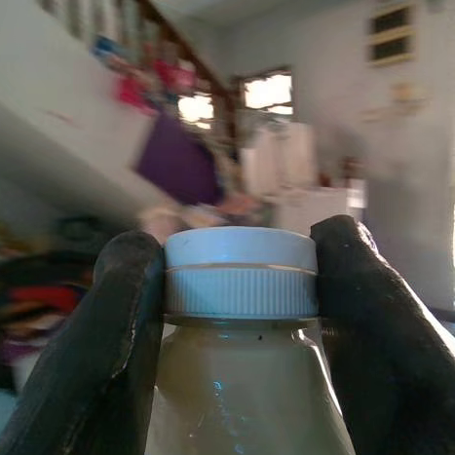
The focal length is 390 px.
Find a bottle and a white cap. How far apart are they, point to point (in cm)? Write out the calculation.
Bottle: pixel (245, 398), depth ≈ 7.8 cm
White cap: pixel (255, 273), depth ≈ 8.0 cm
Difference across the image ≈ 2.5 cm
Depth difference = 8.0 − 7.8 = 0.2 cm
Total distance = √(difference across the image² + depth difference²) = √(2.5² + 0.2²) = 2.5 cm
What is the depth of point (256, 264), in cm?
8.0
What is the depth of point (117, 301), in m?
0.07
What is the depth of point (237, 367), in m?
0.08
